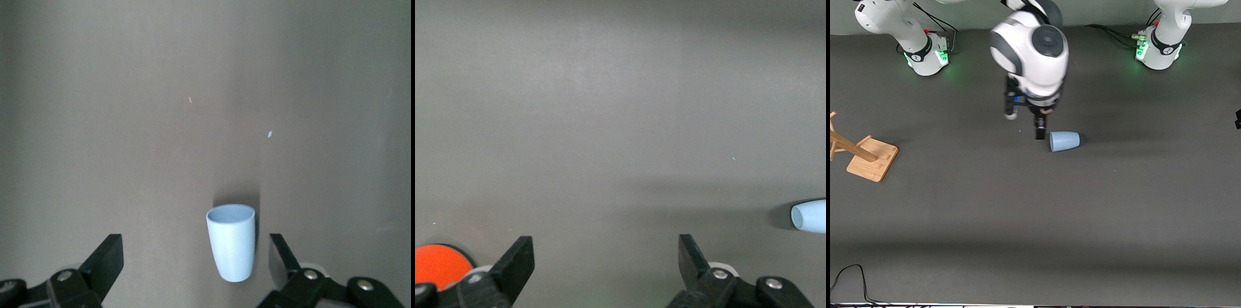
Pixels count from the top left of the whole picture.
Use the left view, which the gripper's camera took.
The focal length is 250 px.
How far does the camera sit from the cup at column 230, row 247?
39.0 cm
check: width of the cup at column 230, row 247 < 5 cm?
no
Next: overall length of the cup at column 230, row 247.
12.9 cm
